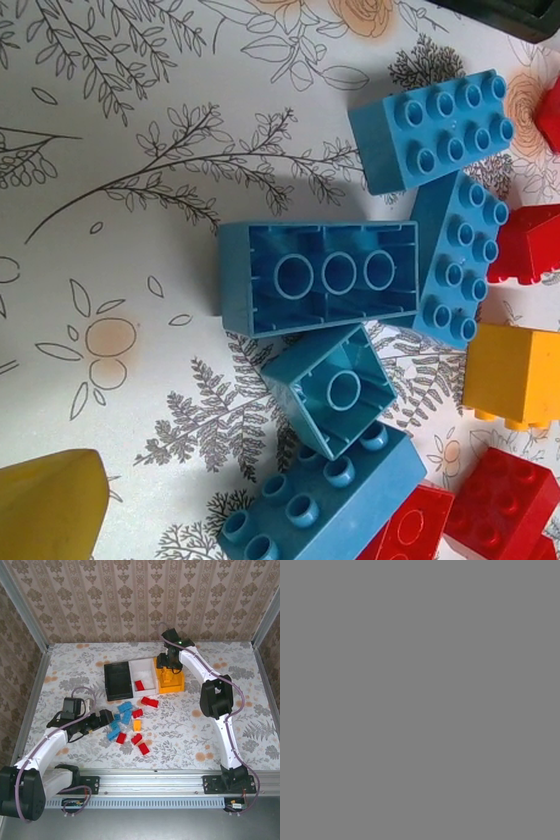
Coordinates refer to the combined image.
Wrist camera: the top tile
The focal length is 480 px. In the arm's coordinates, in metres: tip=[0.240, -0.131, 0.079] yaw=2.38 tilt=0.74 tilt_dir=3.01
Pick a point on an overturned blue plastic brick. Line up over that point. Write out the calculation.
Overturned blue plastic brick: pixel (318, 276)
Spot straight below the gripper: (212, 398)
Offset right in the picture ≈ 0.025 m
Offset up in the picture ≈ 0.038 m
Picture right, in the arm's axes = (cos(yaw), sin(yaw)) = (cos(2.38), sin(2.38)) = (-0.724, 0.690)
Picture up, in the arm's axes = (-sin(yaw), cos(yaw)) = (-0.690, -0.724)
Move = offset right · picture right + offset up · picture up = 0.025 · (-0.724, 0.690) + 0.038 · (-0.690, -0.724) = (-0.044, -0.010) m
Target = tip + move = (0.240, -0.131) + (-0.044, -0.010) = (0.196, -0.141) m
Distance to move = √((-0.044)² + (-0.010)²) = 0.045 m
Already lined up (within 0.02 m)? 0.045 ≥ 0.02, so no
